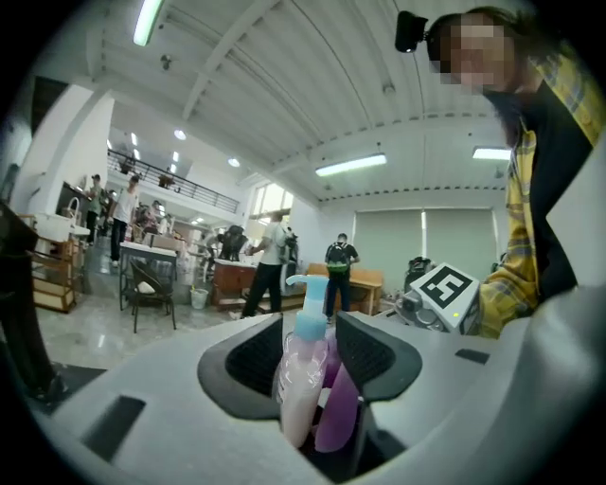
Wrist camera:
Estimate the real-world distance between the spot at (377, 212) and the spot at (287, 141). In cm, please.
Around 268.6 cm
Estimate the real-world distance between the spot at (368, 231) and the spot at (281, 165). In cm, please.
Around 260.4 cm
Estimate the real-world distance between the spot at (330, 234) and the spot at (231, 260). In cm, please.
Around 267.3 cm
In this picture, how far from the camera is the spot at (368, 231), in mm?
Around 3538 mm
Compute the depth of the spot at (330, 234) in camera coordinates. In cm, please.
Around 407.1 cm
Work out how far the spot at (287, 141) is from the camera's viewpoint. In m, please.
Around 2.167 m
